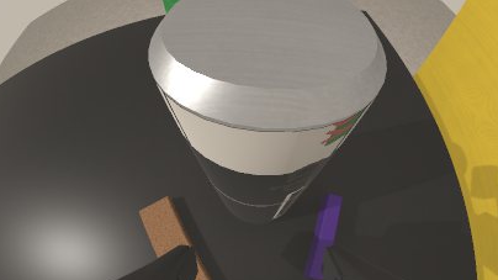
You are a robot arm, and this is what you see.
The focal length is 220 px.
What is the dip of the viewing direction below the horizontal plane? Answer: About 62°.
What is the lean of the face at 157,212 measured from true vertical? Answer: About 90°.
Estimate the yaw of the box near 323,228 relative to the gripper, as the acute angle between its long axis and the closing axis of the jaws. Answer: About 74°.
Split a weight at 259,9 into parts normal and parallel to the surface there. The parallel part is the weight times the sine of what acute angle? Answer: About 0°.
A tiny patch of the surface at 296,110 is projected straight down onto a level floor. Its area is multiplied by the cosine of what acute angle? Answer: About 45°.
